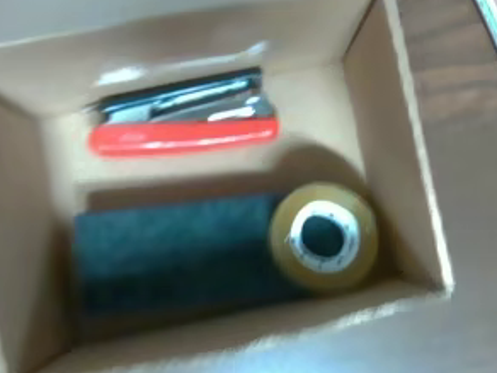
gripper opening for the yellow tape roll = 2 in
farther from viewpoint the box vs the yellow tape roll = the yellow tape roll
